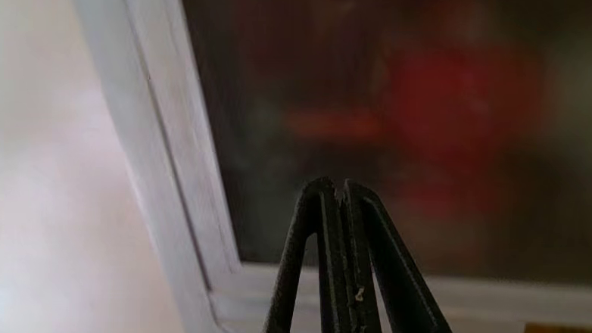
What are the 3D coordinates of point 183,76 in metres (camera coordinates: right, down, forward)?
(-0.070, -0.055, 0.312)

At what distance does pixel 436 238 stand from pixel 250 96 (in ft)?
0.536

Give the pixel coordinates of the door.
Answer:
(415,86)

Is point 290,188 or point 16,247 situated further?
point 16,247

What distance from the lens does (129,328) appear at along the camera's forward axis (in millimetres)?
841

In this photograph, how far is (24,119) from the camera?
0.647 meters

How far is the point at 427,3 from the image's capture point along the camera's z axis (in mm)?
272

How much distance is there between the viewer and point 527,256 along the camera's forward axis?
0.338m

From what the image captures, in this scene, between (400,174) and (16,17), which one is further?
(16,17)

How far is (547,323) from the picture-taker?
0.353 meters

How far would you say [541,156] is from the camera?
301mm

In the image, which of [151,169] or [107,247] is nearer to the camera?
[151,169]

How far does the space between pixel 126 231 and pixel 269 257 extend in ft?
1.325

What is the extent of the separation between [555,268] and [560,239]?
25 millimetres

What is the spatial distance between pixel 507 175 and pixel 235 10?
0.195 m

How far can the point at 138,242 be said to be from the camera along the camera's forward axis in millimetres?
718

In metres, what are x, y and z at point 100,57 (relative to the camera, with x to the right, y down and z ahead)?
(-0.122, -0.067, 0.313)

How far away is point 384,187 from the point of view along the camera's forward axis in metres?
0.334
